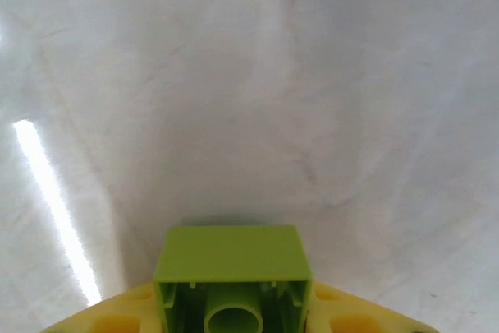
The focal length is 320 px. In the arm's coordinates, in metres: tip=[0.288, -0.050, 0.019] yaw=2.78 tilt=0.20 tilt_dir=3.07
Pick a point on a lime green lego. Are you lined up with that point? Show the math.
Lime green lego: at (233, 262)
Where the gripper would land: (235, 299)
Error right in the image ≈ -0.003 m
Error up in the image ≈ 0.026 m
Image right, in the arm's axes = (cos(yaw), sin(yaw)) = (cos(2.78), sin(2.78)) = (-0.935, 0.354)
Image up, in the arm's axes = (-sin(yaw), cos(yaw)) = (-0.354, -0.935)
Move = error right × image right + error up × image up = -0.003 × (-0.935, 0.354) + 0.026 × (-0.354, -0.935) = (-0.006, -0.025) m
Target = tip + move = (0.288, -0.050) + (-0.006, -0.025) = (0.282, -0.075) m
Length of the move = √((-0.006)² + (-0.025)²) = 0.026 m
Lined up (within 0.02 m)? 0.026 ≥ 0.02, so no
